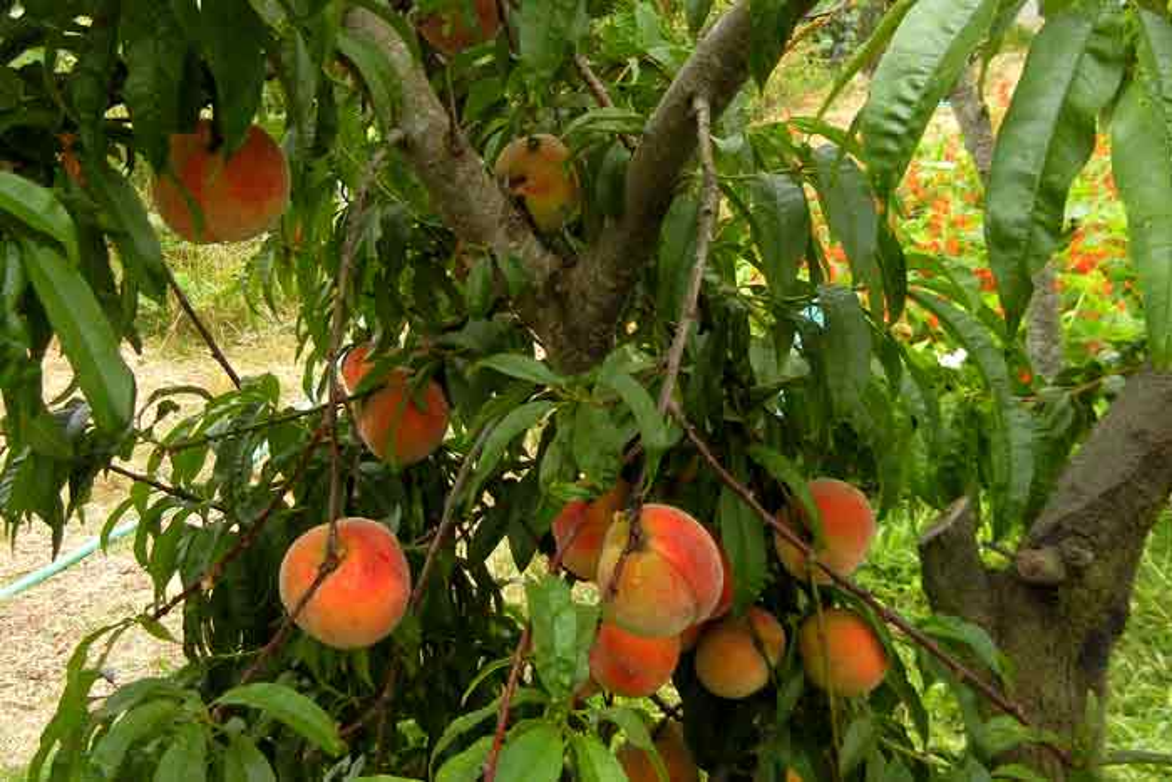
How far is the tree branch at (203, 330) from where the picture was taken, in millimetres? -> 1329 mm
How wide does the hand have to open to take the ripe peach at (223, 186), in millimetres? -> 77 mm
Which is nearer to the camera, would you say: the thick tree branch at (462, 176) or the green leaf at (1048, 146)? -> the green leaf
What's the actual width across the thick tree branch at (462, 176), in millimetres? -> 38 mm
Looking at this photo, what's the depth of the ripe peach at (223, 186), in millimetres? -> 1062 mm
Looking at the picture, what's the actual width of the twig at (683, 322), in millimetres? -> 8 mm
